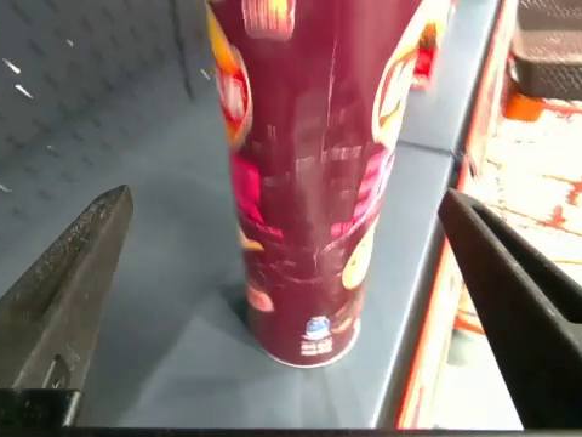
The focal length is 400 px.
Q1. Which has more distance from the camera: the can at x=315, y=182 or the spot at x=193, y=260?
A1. the spot at x=193, y=260

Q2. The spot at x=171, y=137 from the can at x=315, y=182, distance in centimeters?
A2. 27.7 centimetres

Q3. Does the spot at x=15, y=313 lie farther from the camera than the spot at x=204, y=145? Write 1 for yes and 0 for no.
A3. 0

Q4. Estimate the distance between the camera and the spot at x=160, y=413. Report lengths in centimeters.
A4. 19.5 centimetres

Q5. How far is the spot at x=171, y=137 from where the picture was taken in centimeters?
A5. 37.5 centimetres

